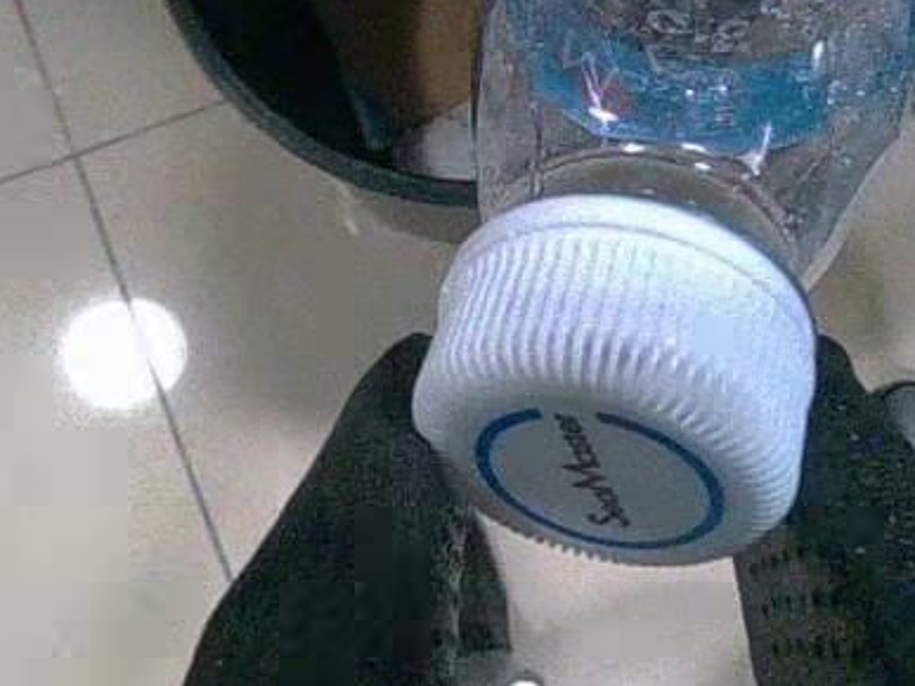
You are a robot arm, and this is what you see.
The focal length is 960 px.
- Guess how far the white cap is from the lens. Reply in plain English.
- It's roughly 63 millimetres from the lens.
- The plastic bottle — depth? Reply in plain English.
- It's roughly 95 millimetres from the lens.
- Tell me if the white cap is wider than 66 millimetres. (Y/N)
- N
